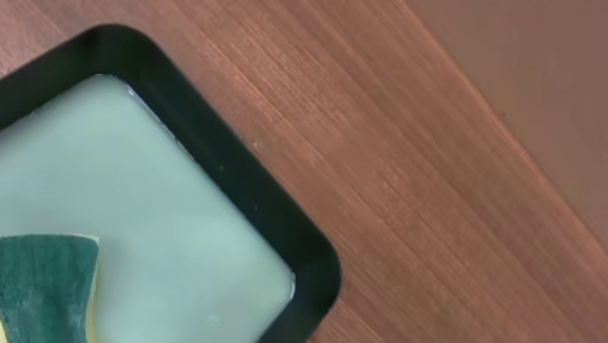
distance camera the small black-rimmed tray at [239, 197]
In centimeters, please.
31.2 cm
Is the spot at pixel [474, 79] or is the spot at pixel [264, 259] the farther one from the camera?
the spot at pixel [474, 79]
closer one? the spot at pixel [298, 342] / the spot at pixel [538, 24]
the spot at pixel [298, 342]
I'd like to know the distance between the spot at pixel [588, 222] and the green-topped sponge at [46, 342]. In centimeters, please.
45.3 cm
